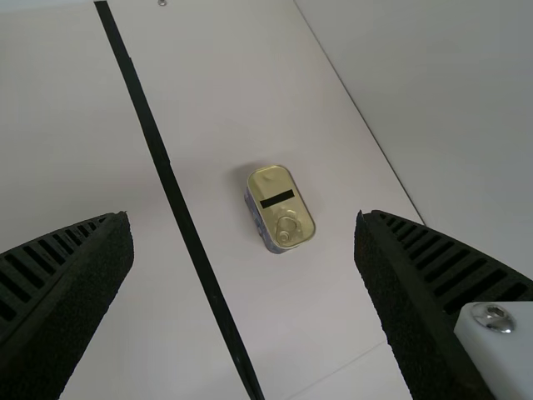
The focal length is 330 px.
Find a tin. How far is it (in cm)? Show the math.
Position in the image: (281, 217)
Endpoints: (258, 169), (295, 246)
Apparent size = √((295 − 258)² + (246 − 169)²) = 85 px
Physical size ≈ 10.0 cm
Distance = focal length × physical size / apparent size = 330 × 10.0 / 85 = 38.8 cm
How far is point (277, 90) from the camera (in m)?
0.503
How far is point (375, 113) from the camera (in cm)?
49.2
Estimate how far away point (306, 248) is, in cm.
42.2
